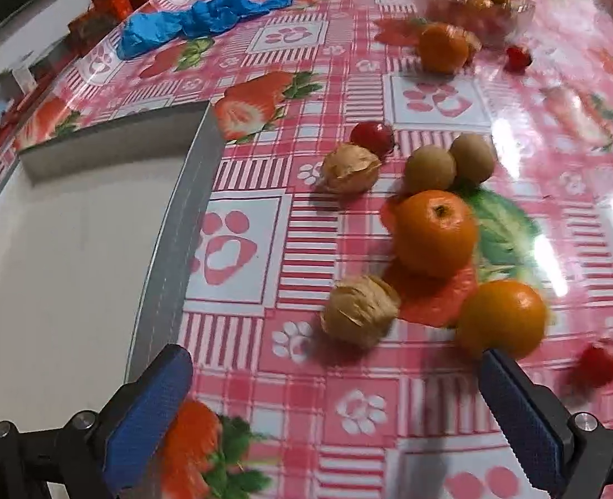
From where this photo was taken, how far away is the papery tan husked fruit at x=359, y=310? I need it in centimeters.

12.1cm

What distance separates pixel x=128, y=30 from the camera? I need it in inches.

13.1in

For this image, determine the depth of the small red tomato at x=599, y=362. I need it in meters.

0.097m

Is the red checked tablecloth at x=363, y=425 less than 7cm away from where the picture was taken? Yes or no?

no

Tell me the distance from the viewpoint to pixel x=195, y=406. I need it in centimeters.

13.5cm

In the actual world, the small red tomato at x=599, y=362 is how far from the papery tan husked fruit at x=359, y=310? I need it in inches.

4.1in

